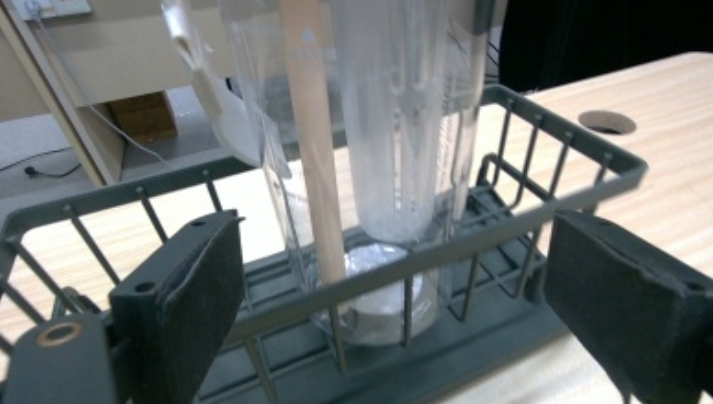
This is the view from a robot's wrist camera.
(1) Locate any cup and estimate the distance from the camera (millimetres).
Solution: column 405, row 120, 106 millimeters
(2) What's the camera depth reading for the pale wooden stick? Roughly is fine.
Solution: 106 millimeters
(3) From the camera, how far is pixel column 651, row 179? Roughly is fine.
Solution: 313 millimeters
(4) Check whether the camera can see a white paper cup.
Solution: no
